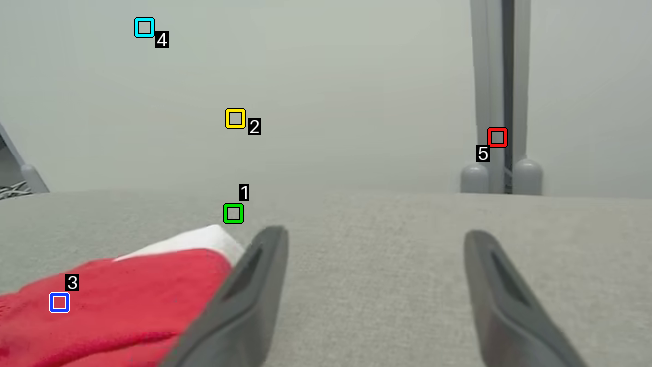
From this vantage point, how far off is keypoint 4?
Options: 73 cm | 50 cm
73 cm
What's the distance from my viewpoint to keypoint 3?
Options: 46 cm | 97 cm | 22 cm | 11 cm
22 cm
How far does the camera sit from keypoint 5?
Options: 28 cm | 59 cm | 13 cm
59 cm
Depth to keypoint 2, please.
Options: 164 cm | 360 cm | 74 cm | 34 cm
74 cm
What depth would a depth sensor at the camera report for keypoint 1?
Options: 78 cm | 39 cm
39 cm
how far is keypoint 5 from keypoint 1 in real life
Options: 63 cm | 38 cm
38 cm
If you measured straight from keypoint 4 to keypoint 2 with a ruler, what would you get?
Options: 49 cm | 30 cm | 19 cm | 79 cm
19 cm
